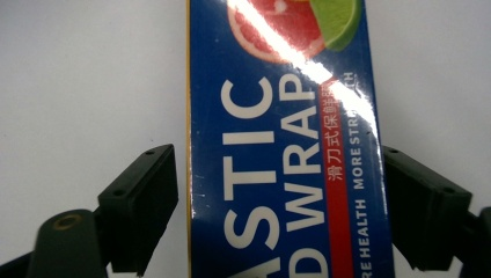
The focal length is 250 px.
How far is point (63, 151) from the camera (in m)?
0.129
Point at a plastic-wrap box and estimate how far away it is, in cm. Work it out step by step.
Location: (288, 218)
Edges: (189, 139), (379, 138)
Size in the image = sqrt((379 - 189)**2 + (139 - 138)**2) = 190 px
Real size ~ 4.9 cm
Depth = focal length * real size / size in the image = 250 * 4.9 / 190 = 6.4 cm
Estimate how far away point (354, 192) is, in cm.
6.3
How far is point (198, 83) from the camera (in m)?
0.071
